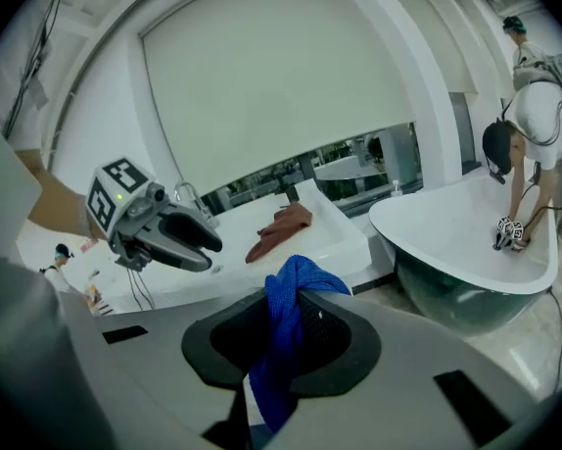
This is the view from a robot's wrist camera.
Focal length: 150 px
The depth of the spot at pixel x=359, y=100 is 58.8 cm.
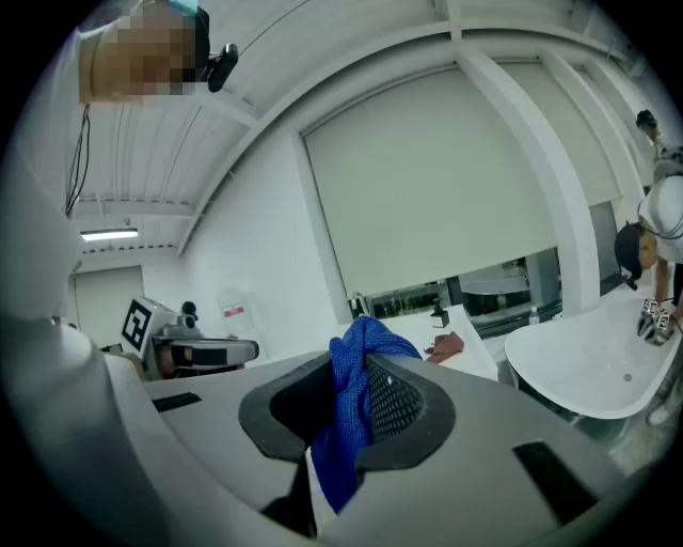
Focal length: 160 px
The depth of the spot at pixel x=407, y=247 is 95.1 cm.
